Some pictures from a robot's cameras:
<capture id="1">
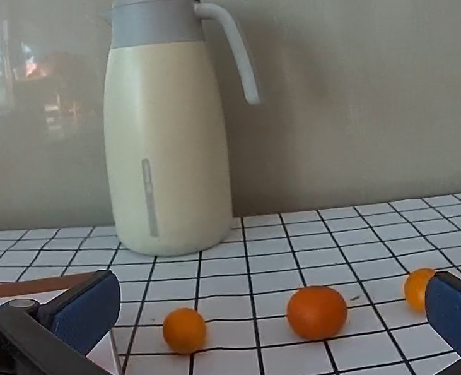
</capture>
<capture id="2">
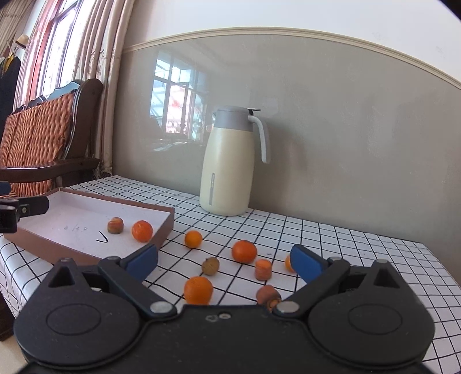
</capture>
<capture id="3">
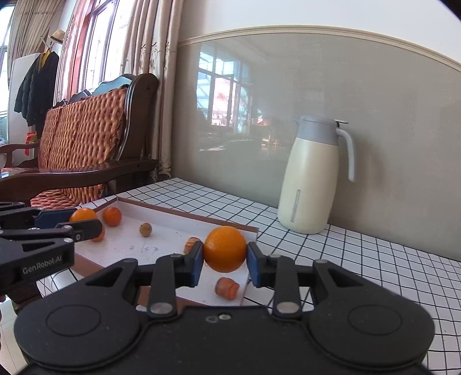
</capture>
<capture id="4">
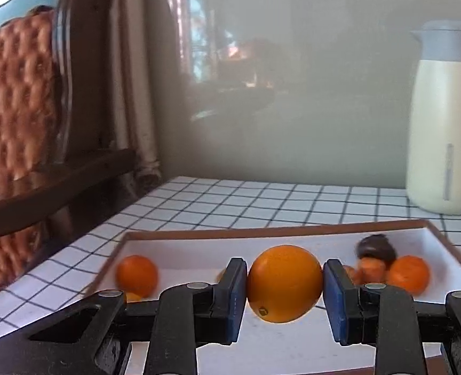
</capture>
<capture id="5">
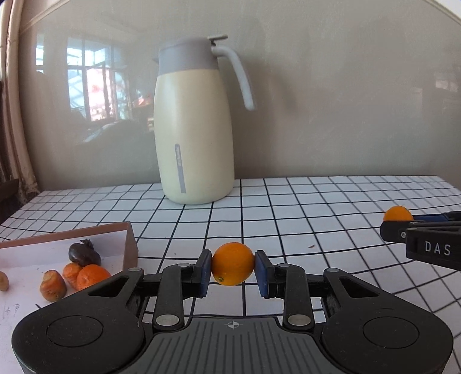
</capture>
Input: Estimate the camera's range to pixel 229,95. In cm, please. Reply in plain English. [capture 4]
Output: Roughly 74.1 centimeters.
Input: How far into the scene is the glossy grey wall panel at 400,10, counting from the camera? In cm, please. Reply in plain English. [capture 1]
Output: It's roughly 56.7 centimeters from the lens.
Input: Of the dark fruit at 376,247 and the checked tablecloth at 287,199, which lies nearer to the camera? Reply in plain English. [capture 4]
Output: The dark fruit is nearer.
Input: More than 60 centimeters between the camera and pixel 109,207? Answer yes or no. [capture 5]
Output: no
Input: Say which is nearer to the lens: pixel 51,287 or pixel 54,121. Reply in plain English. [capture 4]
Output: Closer: pixel 51,287
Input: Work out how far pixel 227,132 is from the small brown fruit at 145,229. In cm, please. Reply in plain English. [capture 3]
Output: Around 44.3 centimeters, point to point.
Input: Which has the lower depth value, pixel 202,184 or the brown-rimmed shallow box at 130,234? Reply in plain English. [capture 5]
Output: The brown-rimmed shallow box at 130,234, I think.
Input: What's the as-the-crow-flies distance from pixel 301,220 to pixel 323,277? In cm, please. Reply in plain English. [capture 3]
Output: I'd say 42.6 centimeters.
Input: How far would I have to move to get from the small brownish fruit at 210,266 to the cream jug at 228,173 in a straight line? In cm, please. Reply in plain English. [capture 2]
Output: That's roughly 26.6 centimeters.
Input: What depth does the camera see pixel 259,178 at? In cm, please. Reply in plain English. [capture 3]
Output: Estimated at 67.6 centimeters.
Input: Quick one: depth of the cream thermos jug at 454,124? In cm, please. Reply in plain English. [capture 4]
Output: It's about 46.8 centimeters away.
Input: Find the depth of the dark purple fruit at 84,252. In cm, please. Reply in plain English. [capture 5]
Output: 20.5 centimeters.
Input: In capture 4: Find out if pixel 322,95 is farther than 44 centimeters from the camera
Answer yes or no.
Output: yes
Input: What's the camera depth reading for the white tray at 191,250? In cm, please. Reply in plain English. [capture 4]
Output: Depth: 42.3 centimeters.
